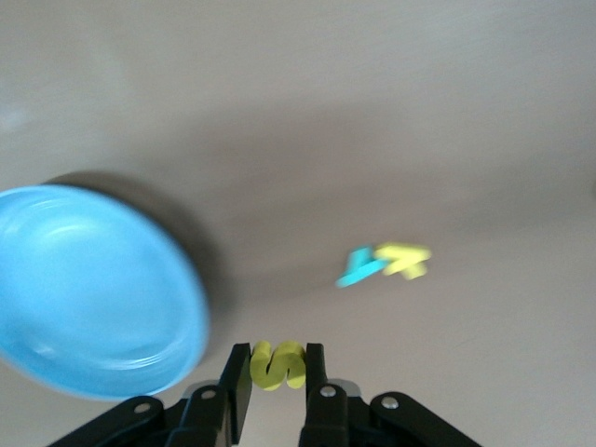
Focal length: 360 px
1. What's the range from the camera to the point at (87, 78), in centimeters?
23.1 centimeters
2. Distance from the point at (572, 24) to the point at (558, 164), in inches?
3.2 inches
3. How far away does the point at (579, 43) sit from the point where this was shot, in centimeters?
20.3 centimeters
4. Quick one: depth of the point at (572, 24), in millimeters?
200 millimeters
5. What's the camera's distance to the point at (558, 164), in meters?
0.231 meters
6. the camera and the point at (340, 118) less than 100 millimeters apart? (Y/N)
N
